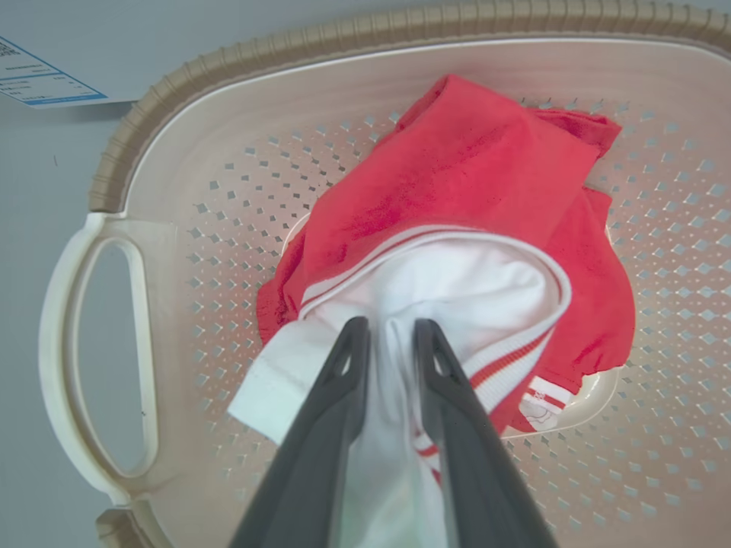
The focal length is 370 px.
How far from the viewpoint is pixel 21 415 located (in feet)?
0.849

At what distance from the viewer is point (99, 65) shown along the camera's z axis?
8.72 inches

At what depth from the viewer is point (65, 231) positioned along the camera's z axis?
0.832 feet

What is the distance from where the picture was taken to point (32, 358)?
0.846 feet

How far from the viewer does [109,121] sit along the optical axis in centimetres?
25.7

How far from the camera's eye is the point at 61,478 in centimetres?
26.3

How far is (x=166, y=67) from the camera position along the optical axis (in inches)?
9.02

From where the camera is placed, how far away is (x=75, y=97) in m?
0.240

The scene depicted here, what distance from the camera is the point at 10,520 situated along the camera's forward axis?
0.856 ft
